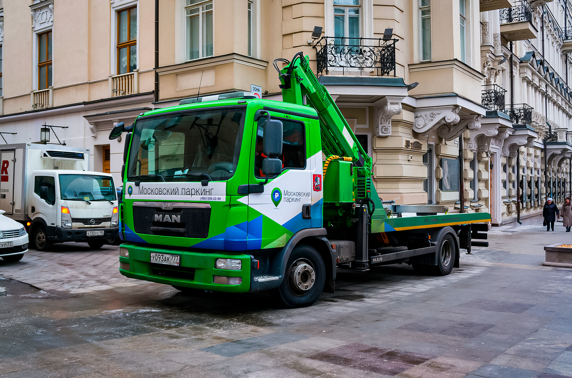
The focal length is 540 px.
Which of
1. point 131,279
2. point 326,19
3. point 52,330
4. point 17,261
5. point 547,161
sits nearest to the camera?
point 52,330

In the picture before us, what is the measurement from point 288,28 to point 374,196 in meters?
7.53

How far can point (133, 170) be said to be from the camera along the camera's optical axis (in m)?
7.32

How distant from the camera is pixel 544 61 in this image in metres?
34.3

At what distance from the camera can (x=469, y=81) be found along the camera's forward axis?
53.8 ft

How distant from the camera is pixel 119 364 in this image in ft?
15.5

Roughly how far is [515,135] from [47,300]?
2287 cm

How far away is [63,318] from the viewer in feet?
21.6

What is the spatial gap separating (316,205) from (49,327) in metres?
3.59

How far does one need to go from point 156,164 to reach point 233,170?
50.0 inches

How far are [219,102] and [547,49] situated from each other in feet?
118

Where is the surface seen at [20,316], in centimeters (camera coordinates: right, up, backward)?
(-326, -157, -670)

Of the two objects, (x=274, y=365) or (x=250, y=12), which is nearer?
(x=274, y=365)

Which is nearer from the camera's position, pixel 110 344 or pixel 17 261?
pixel 110 344

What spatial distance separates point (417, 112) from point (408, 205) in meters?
5.63

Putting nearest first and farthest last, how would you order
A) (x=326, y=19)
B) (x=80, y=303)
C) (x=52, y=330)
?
(x=52, y=330), (x=80, y=303), (x=326, y=19)

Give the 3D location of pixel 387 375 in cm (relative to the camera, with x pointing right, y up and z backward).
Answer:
(84, -154, -452)

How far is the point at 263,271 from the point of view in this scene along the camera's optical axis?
672 cm

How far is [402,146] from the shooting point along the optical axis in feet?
48.7

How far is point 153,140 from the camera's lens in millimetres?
7141

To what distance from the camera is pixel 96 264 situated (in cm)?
1166

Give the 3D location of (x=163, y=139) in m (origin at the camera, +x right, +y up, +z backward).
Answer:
(-1.58, 0.64, -7.05)

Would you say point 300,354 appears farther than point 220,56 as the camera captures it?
No
